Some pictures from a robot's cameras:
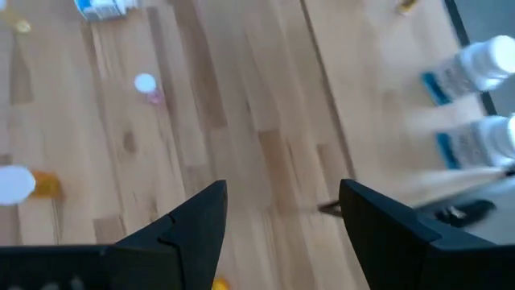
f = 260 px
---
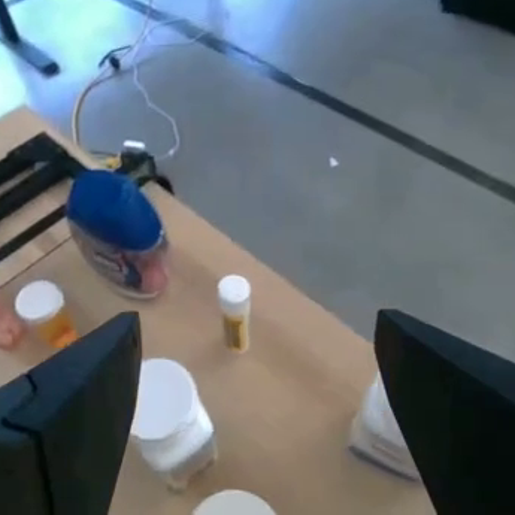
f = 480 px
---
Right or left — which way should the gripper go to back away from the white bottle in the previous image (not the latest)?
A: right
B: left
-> B
